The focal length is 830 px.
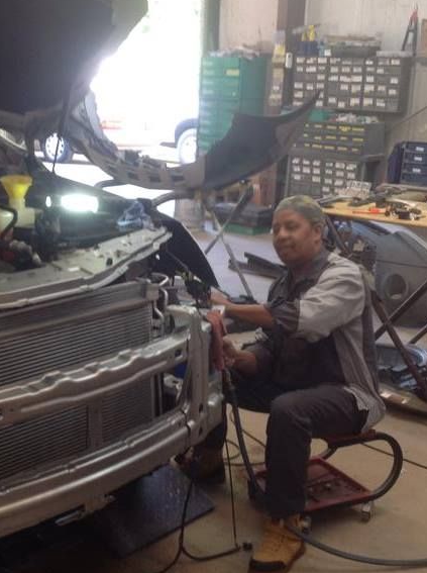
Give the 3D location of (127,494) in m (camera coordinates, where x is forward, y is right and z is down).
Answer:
(3.02, -0.32, 0.77)

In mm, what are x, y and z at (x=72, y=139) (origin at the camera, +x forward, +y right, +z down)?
(3430, -584, -604)

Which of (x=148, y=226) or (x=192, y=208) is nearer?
(x=148, y=226)

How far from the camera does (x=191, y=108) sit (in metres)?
12.8

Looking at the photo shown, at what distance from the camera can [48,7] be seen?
273 cm

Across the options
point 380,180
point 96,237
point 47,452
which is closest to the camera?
point 47,452

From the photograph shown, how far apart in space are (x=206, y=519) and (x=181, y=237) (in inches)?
40.9

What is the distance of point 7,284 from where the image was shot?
2139 mm

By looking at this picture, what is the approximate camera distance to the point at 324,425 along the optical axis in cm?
281

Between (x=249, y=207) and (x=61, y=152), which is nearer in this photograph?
(x=61, y=152)

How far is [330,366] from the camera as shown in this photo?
2.96 m

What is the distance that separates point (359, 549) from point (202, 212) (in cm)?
579

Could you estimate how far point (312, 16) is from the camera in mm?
8755

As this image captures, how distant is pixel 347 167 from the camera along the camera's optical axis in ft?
25.6

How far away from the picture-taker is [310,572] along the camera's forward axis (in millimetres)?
2717

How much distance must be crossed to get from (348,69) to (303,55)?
0.53 metres

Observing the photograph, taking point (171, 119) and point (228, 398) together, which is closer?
point (228, 398)

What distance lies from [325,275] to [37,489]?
4.32ft

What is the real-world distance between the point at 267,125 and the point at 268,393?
111 centimetres

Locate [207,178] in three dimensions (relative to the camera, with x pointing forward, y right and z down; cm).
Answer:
(342, -3, -44)

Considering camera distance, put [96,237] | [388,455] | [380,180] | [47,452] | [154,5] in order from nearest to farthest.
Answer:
[47,452] → [96,237] → [388,455] → [380,180] → [154,5]

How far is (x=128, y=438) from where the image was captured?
2.34 m

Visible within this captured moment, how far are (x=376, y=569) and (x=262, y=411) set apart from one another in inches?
27.2
